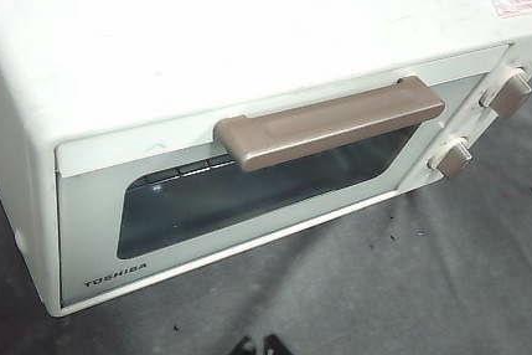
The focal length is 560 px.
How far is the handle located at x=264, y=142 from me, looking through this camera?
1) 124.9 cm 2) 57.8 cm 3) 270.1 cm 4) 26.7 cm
4)
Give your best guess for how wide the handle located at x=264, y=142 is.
2.5 cm
